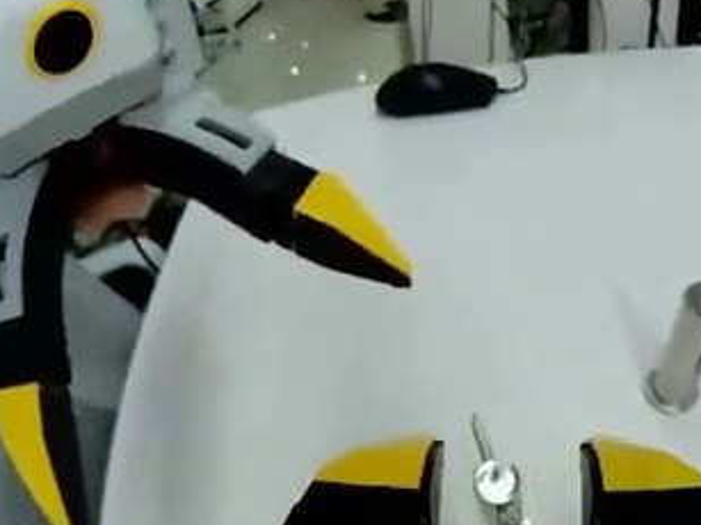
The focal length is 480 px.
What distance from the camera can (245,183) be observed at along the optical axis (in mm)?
166

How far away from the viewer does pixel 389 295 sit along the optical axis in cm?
26.3

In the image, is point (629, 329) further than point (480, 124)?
No

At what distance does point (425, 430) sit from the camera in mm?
201

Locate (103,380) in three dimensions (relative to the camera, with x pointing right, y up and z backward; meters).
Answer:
(-0.165, -0.075, -0.279)

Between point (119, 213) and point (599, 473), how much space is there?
21.2 centimetres

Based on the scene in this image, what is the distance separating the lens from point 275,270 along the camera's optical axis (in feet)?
1.00

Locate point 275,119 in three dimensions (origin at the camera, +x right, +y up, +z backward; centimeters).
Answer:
(-8.2, 14.1, -47.5)

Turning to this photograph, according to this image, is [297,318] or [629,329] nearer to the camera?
[629,329]

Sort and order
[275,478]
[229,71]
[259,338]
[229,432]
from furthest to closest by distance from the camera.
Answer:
[229,71] → [259,338] → [229,432] → [275,478]

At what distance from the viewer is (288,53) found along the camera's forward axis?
3.10 meters

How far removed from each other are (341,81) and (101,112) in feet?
8.19

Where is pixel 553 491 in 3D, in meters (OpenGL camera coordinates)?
(0.073, -0.092, -0.163)

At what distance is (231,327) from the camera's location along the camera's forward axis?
0.28m

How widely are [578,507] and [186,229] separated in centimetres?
32.3

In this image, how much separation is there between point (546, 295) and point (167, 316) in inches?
9.09

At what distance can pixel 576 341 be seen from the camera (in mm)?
208

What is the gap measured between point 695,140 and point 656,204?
0.10 metres

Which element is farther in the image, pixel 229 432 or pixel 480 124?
pixel 480 124

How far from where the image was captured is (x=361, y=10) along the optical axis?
3.61 m

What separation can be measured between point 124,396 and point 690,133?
0.44 metres

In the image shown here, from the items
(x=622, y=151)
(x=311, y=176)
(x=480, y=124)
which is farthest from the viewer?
(x=480, y=124)

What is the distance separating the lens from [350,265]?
6.57 inches
